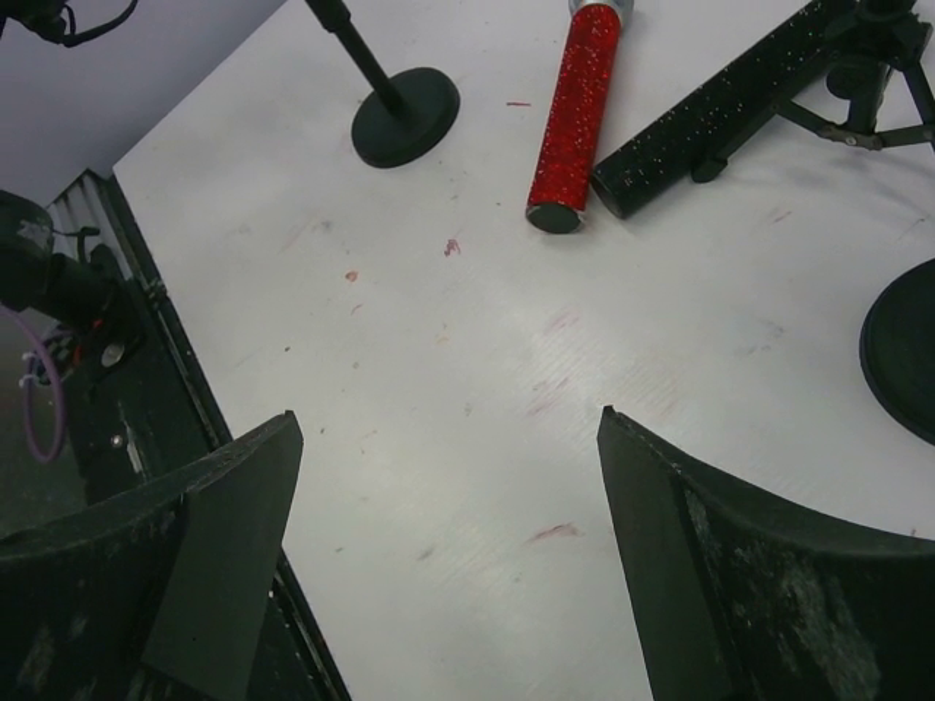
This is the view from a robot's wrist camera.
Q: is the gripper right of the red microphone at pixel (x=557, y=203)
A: no
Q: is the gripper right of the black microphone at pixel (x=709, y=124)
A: no
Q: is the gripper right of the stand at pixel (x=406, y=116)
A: yes
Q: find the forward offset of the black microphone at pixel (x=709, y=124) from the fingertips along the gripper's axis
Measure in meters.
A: 0.262 m
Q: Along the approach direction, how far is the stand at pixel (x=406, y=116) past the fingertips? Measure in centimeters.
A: 41.7 cm
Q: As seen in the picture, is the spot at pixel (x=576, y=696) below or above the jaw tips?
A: below
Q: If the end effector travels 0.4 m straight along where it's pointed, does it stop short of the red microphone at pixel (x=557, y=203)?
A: no
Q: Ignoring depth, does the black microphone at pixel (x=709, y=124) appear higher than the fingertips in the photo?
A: yes
